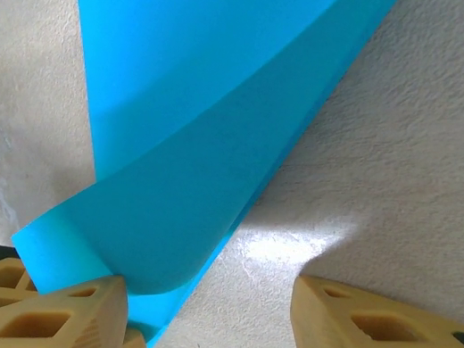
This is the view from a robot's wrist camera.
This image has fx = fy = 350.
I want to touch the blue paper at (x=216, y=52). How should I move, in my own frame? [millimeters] 1 mm to the right, 60 mm up and 12 mm forward
